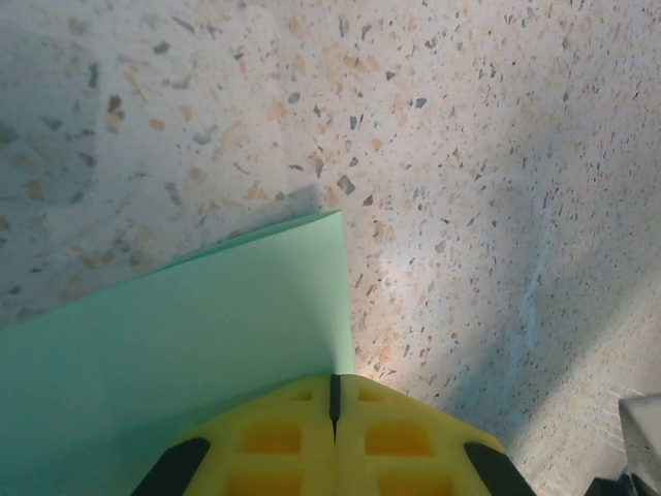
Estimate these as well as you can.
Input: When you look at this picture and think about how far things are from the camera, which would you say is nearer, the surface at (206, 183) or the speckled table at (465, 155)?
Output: surface at (206, 183)
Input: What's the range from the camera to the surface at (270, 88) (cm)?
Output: 6.9
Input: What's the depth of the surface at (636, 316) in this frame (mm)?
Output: 284
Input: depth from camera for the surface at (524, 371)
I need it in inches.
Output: 6.8
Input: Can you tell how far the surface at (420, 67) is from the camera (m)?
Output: 0.091
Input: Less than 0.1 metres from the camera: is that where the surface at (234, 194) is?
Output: yes
